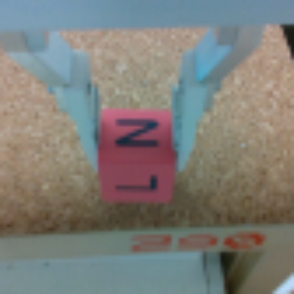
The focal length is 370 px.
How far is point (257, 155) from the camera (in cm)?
22.8
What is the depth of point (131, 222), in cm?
20.3
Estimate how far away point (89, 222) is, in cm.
20.2
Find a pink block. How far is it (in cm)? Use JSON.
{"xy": [138, 162], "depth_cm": 18.1}
